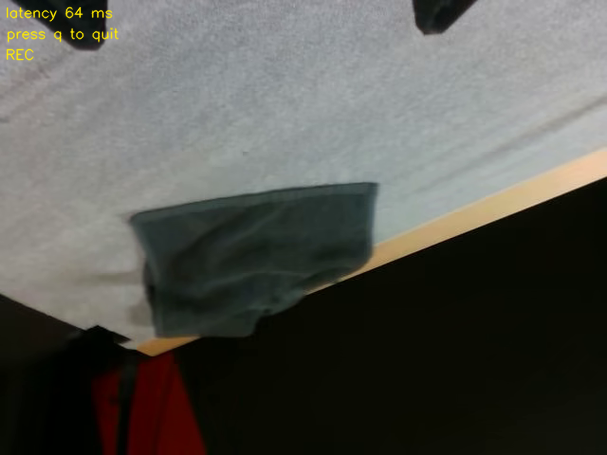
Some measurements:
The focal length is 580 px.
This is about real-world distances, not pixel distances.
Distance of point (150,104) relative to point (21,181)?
Between point (21,181) and point (150,104), the distance is 0.113 meters.
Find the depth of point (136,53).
Seen from the camera, point (136,53) lies at a depth of 0.344 meters.
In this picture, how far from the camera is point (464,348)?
The camera is separated from point (464,348) by 0.675 meters.
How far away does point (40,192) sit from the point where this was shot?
The camera is separated from point (40,192) by 0.417 meters.
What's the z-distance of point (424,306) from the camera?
From where the picture was taken, point (424,306) is about 0.688 meters away.
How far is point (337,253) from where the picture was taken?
In camera coordinates, point (337,253) has a depth of 0.505 meters.
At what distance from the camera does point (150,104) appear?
The estimated depth of point (150,104) from the camera is 0.375 meters.
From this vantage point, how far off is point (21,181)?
The camera sees point (21,181) at a depth of 0.407 meters.
